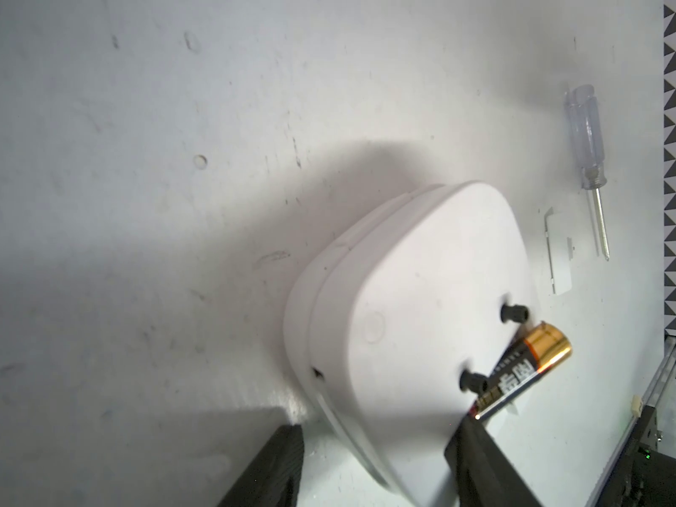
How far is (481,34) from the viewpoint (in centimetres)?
15.4

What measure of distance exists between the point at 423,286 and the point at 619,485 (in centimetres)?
40.2

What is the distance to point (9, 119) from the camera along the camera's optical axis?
6.3 centimetres

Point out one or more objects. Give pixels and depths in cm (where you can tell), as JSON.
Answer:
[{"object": "battery", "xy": [526, 368], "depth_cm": 10.0}, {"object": "clear-handled screwdriver", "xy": [585, 144]}, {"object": "loose white cover", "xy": [560, 254], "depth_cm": 21.2}, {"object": "white alarm", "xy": [404, 286], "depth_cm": 7.5}]

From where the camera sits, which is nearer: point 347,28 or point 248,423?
point 248,423

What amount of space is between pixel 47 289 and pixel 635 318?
0.506 meters

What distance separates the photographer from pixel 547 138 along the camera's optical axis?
19.7 centimetres

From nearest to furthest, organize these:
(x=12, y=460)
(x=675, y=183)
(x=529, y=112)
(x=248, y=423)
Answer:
(x=12, y=460), (x=248, y=423), (x=529, y=112), (x=675, y=183)

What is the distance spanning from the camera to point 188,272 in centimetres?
8.0

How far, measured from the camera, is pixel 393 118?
0.395ft

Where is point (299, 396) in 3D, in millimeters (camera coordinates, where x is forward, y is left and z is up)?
(97, 13, -47)

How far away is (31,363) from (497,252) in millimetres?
130

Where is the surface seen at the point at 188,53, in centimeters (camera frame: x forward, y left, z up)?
(8.1, 4.1, 5.1)

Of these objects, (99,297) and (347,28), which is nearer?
(99,297)

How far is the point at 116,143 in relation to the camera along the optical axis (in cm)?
7.3

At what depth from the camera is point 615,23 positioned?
0.276 m

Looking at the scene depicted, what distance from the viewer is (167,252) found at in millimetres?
78

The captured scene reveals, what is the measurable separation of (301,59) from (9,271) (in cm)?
9.5
